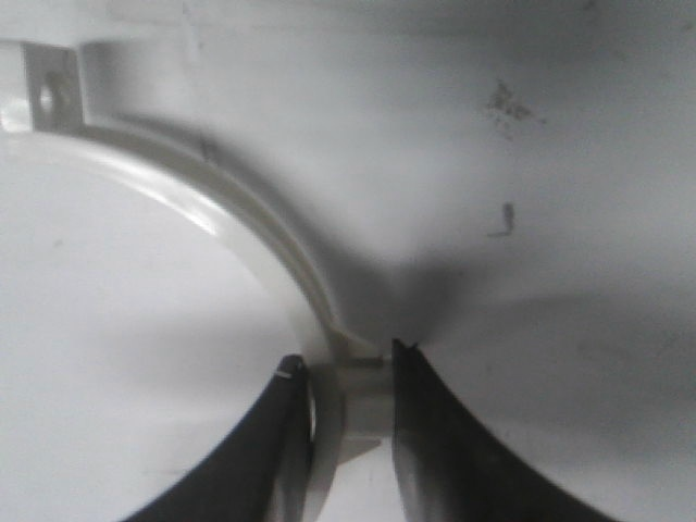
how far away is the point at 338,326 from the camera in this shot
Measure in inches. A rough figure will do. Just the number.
4
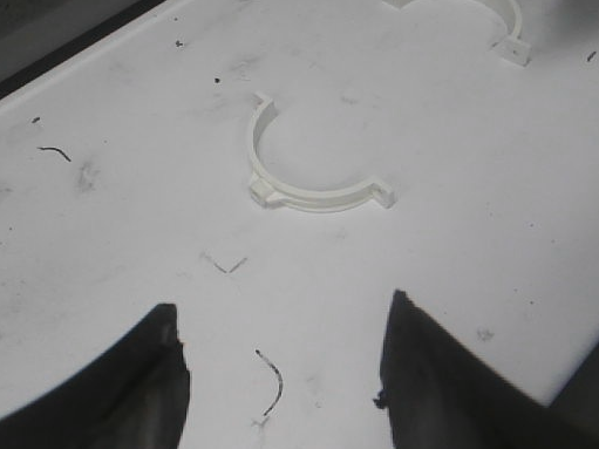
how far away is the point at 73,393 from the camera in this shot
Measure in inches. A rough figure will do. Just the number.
3
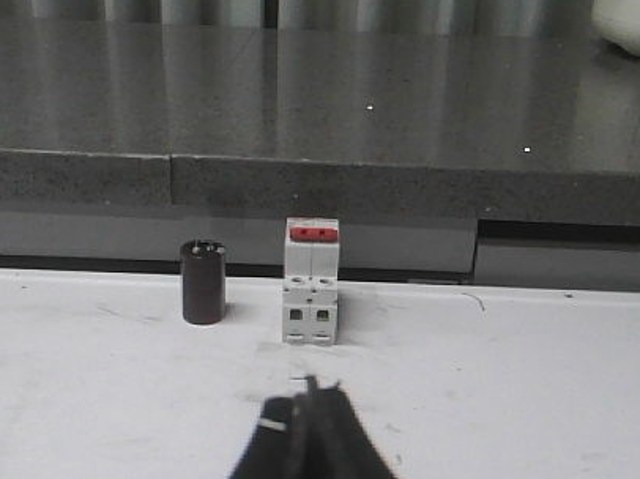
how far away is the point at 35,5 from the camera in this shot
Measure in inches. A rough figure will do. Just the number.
44
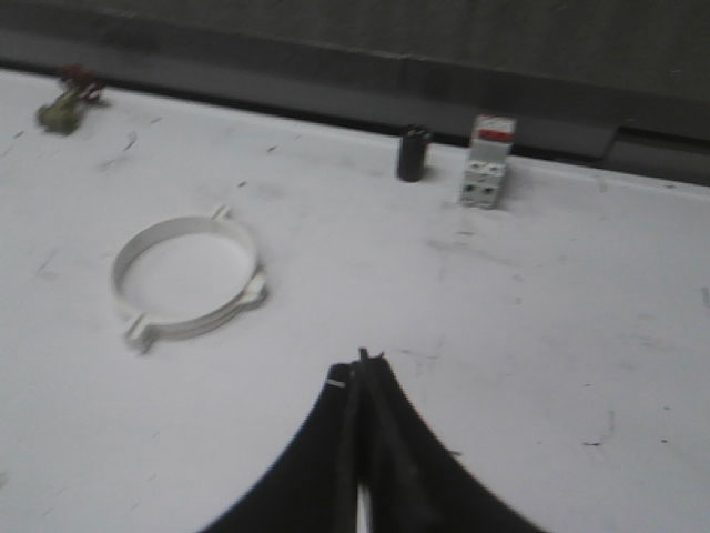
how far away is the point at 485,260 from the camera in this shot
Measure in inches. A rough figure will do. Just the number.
19
